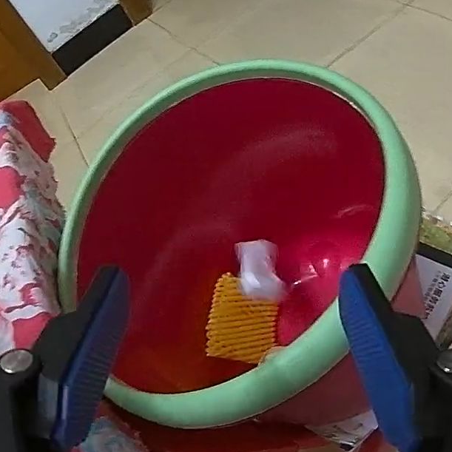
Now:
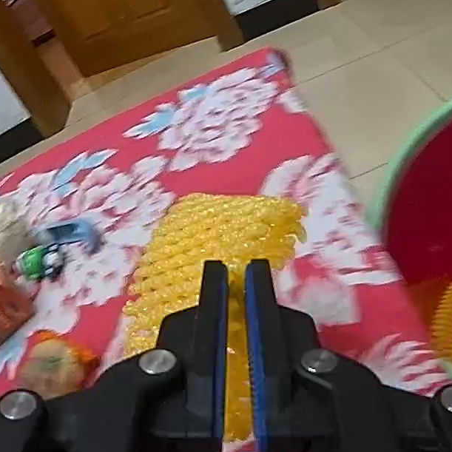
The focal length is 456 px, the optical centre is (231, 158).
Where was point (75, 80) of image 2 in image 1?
out of view
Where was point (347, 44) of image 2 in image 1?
[159, 55]
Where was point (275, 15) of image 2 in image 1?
[90, 42]
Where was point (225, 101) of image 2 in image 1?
out of view
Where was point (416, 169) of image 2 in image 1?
[106, 192]
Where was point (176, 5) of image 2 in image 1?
out of view
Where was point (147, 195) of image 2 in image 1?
out of view
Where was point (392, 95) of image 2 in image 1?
hidden
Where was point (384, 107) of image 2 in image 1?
hidden
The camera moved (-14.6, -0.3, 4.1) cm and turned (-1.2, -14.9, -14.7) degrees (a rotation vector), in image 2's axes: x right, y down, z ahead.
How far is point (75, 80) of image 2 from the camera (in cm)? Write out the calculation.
Same point in image 1: out of view, so can't triangulate
Depth: about 234.6 cm
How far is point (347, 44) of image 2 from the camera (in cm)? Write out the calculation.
Same point in image 1: (159, 55)
Lens distortion: too large to triangulate
Depth: about 152.1 cm
